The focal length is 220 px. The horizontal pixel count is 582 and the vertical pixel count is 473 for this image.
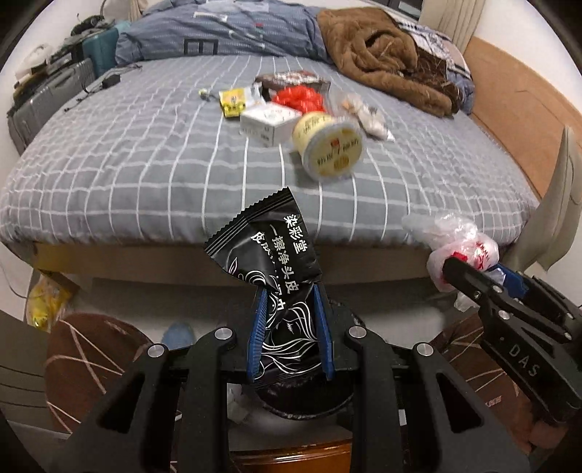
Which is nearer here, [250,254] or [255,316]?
[255,316]

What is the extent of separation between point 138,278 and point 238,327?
17.70 inches

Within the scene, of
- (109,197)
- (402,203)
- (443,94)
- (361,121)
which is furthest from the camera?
(443,94)

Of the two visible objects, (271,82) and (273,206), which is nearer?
(273,206)

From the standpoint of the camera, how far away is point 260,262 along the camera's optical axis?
122mm

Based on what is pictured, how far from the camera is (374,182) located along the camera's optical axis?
300 millimetres

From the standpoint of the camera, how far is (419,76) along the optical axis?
23.69 inches

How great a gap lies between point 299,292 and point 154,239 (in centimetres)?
24.1

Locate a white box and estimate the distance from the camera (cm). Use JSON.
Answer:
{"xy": [269, 123], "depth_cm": 27.9}

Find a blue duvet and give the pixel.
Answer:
[226,32]

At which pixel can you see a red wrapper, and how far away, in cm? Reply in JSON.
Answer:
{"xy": [299, 98], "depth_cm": 31.1}

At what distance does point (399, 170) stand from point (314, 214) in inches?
7.17

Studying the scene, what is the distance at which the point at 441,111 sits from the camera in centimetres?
61.4

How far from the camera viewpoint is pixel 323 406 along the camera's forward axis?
14.40 inches

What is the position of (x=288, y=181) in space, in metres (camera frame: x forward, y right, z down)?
(0.276, -0.001, -0.073)

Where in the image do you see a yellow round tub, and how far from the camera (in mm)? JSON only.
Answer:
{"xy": [329, 147], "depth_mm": 239}

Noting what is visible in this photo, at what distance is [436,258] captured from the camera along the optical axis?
13.9 cm

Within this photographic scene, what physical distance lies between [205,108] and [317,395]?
66.0 cm

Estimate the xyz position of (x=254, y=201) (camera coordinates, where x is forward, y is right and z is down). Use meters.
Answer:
(0.263, -0.041, -0.045)

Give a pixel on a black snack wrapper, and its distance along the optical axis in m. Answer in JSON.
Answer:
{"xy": [267, 247], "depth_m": 0.124}

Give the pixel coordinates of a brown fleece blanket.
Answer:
[385, 54]

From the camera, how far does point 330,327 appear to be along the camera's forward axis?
0.081 meters

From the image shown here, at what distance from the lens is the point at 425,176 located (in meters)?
0.353
